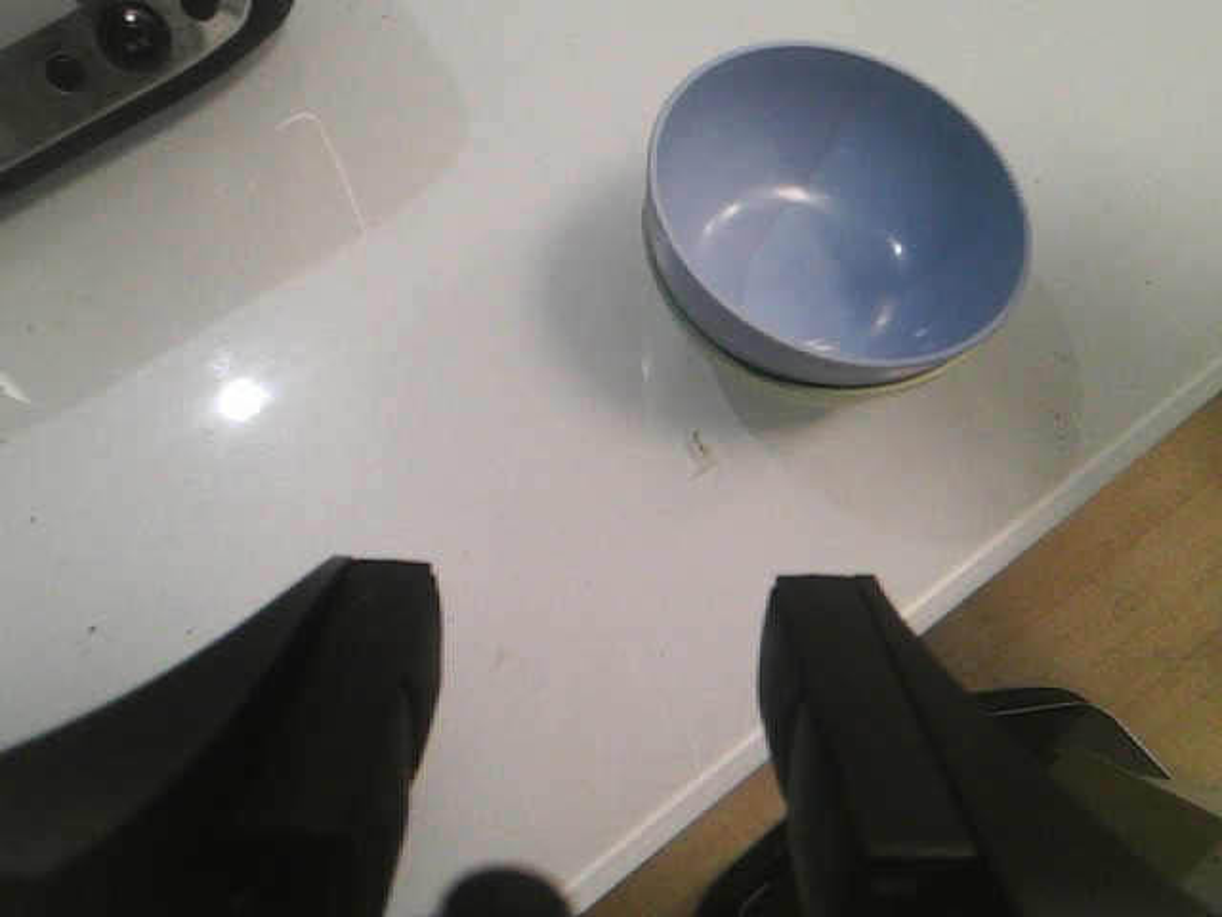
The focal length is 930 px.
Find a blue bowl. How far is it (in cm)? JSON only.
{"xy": [837, 220], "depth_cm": 37.2}
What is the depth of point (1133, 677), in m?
1.084
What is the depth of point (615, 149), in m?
0.411
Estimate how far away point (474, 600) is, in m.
0.345
